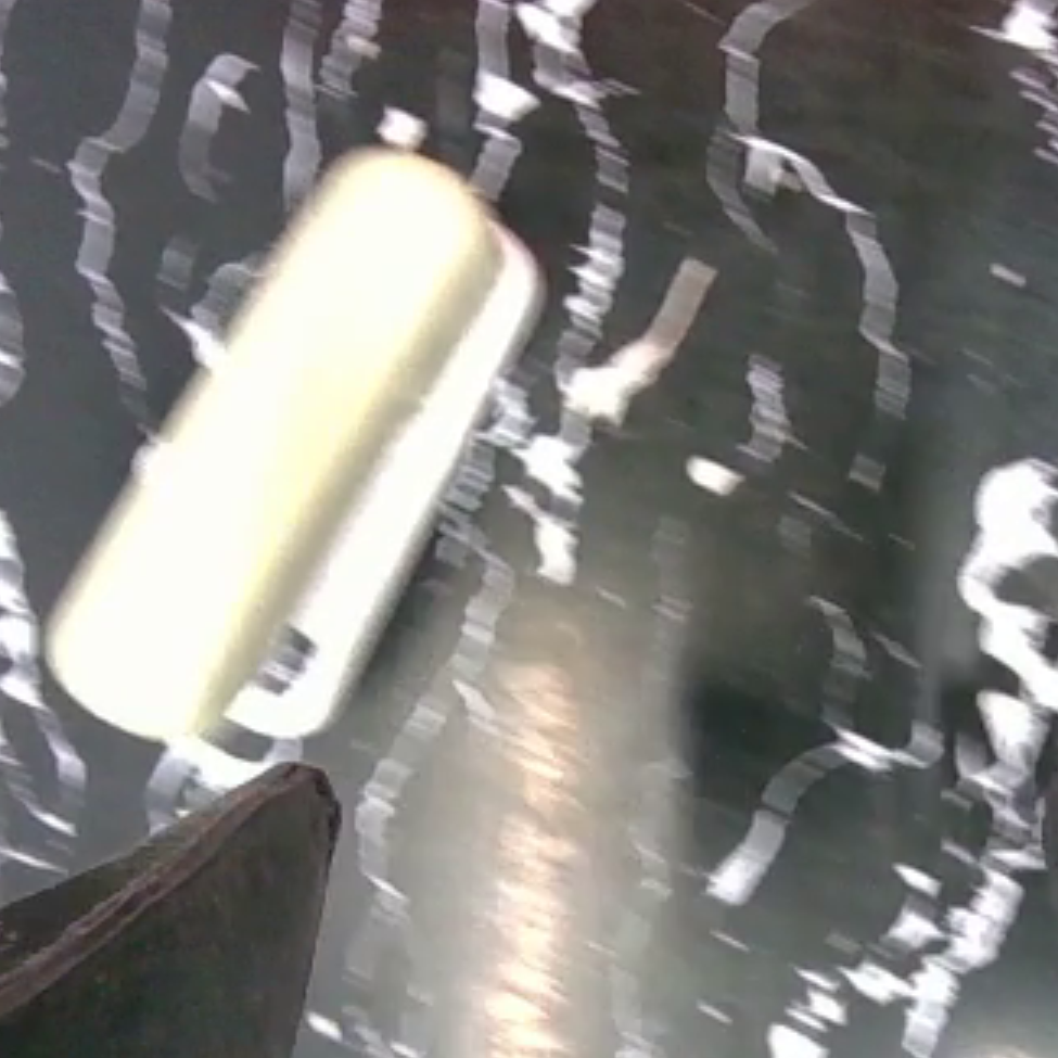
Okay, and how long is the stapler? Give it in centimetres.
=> approx. 10.2 centimetres
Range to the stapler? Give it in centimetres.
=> approx. 20.0 centimetres
